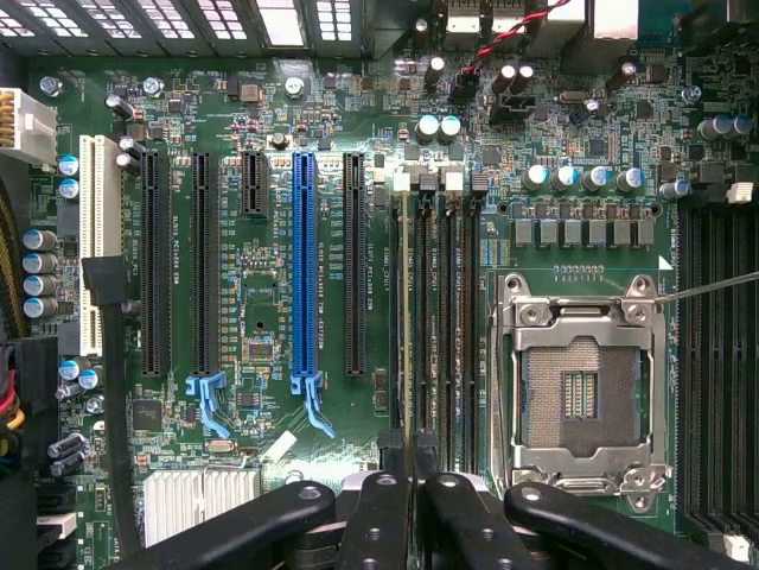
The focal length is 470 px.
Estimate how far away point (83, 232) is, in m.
0.178
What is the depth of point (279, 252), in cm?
19.6
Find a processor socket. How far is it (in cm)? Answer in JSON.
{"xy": [578, 373], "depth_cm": 19.7}
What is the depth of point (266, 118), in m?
0.196
